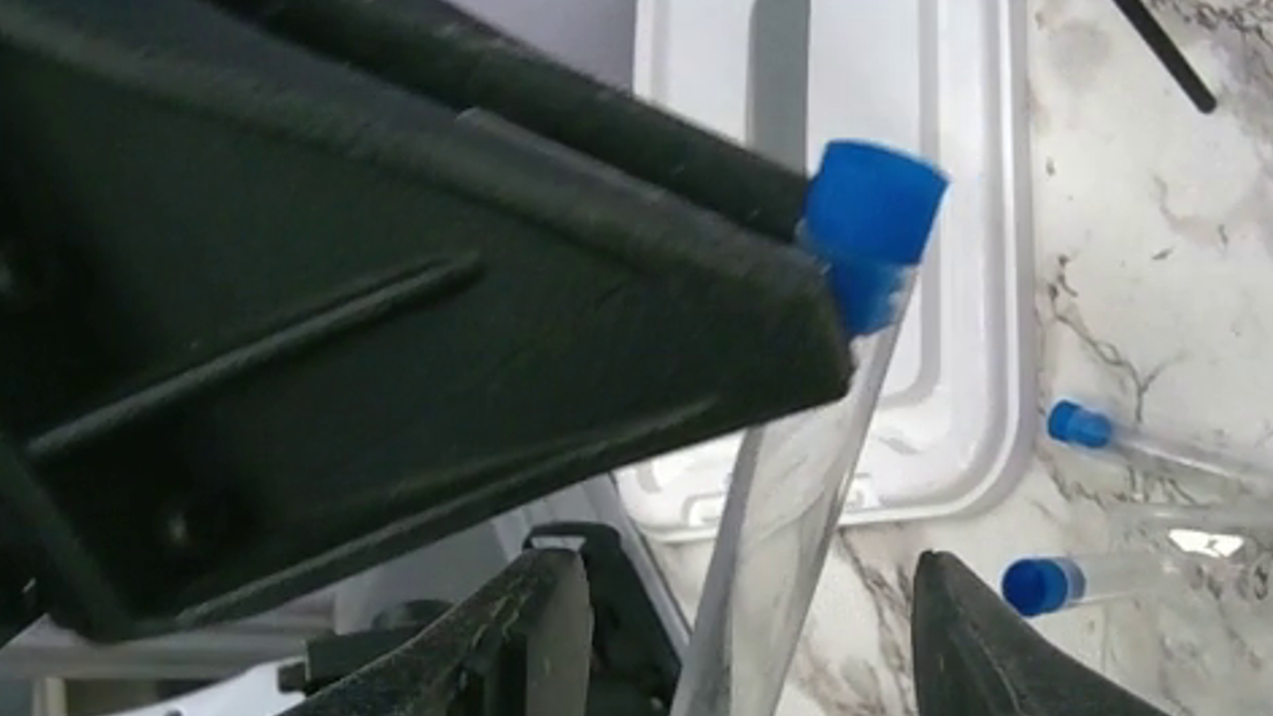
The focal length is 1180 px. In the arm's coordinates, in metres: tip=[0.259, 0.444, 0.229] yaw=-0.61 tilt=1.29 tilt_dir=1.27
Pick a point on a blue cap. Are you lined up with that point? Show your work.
Blue cap: at (871, 201)
Going straight down, the gripper lands at: (746, 574)
Error right in the picture ~ 0.045 m
Error up in the picture ~ 0.027 m
Picture right, in the arm's axes = (cos(yaw), sin(yaw)) = (cos(-0.61), sin(-0.61)) = (0.820, -0.573)
Picture up, in the arm's axes = (-sin(yaw), cos(yaw)) = (0.573, 0.820)
Move = error right * picture right + error up * picture up = 0.045 * (0.820, -0.573) + 0.027 * (0.573, 0.820) = (0.052, -0.004) m
New position = tip + move = (0.259, 0.444) + (0.052, -0.004) = (0.311, 0.440) m
Distance to move = sqrt(0.052**2 + (-0.004)**2) = 0.052 m
Lined up (within 0.02 m)? 0.052 >= 0.02, so no
